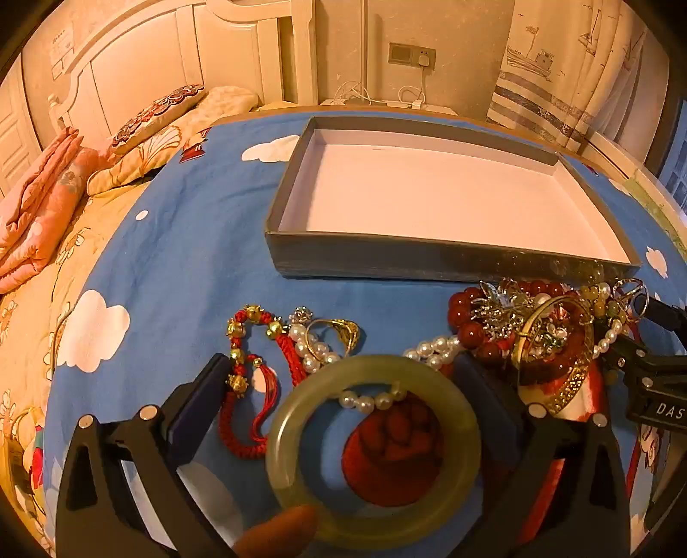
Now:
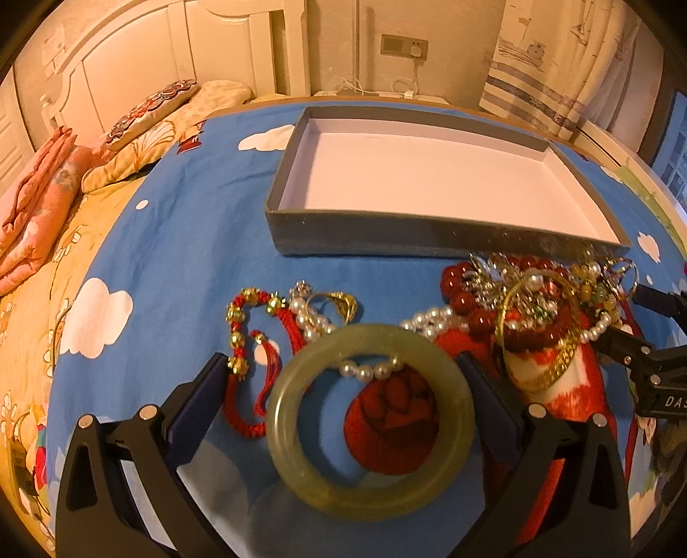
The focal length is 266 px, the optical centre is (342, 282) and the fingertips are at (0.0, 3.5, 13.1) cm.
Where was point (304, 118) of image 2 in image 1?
[309, 129]
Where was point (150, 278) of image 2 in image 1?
[149, 291]
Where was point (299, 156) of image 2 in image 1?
[303, 169]
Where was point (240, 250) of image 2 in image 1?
[240, 267]
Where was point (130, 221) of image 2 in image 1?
[129, 231]
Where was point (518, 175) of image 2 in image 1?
[528, 191]
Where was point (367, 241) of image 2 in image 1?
[371, 264]
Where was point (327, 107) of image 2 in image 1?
[334, 117]
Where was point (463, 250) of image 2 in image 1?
[472, 274]
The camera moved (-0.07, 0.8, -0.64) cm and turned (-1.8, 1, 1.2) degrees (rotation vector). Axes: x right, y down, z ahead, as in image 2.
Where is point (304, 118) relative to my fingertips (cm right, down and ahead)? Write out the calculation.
Match in image 1: (309, 129)
Lens distortion: too large to triangulate
Depth by eye ≈ 20.8 cm
Right of the camera ≈ -3.5 cm
Down from the camera ≈ -15.0 cm
From the fingertips = (right, down, depth) − fingertips = (-3.5, -15.0, 20.8) − (0.0, 3.5, 13.1) = (-3.5, -18.5, 7.7) cm
If I closed now, would that point be between the fingertips? no
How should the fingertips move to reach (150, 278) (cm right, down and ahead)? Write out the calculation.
Match in image 1: (149, 291)
Lens distortion: too large to triangulate
Depth by eye ≈ 13.9 cm
Right of the camera ≈ -12.4 cm
Down from the camera ≈ -0.2 cm
From the fingertips = (right, down, depth) − fingertips = (-12.4, -0.2, 13.9) − (0.0, 3.5, 13.1) = (-12.4, -3.7, 0.8) cm
If I closed now, would that point be between the fingertips? no
